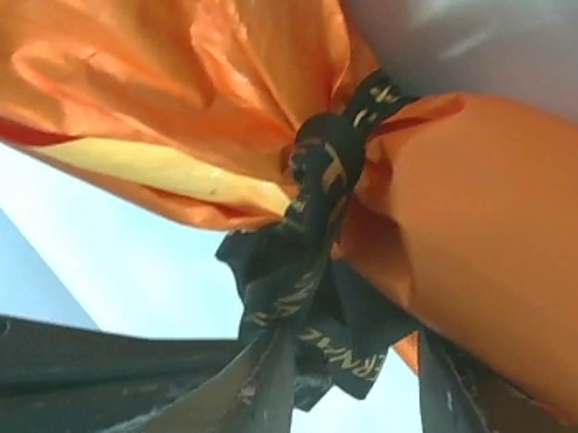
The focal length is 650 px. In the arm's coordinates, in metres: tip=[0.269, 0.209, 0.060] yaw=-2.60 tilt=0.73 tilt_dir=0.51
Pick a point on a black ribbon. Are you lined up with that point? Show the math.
Black ribbon: pixel (299, 290)
Going straight down, the gripper lands at: (356, 332)
Error right in the image ≈ -0.009 m
Error up in the image ≈ 0.017 m
Image right, in the arm's axes = (cos(yaw), sin(yaw)) = (cos(-2.60), sin(-2.60)) = (-0.857, -0.516)
Image up, in the arm's axes = (-sin(yaw), cos(yaw)) = (0.516, -0.857)
Move = error right · image right + error up · image up = -0.009 · (-0.857, -0.516) + 0.017 · (0.516, -0.857) = (0.016, -0.010) m
New position = tip + move = (0.269, 0.209) + (0.016, -0.010) = (0.285, 0.199) m
Distance to move = √(0.016² + (-0.010)²) = 0.019 m
Lined up (within 0.02 m)? 0.019 < 0.02, so yes
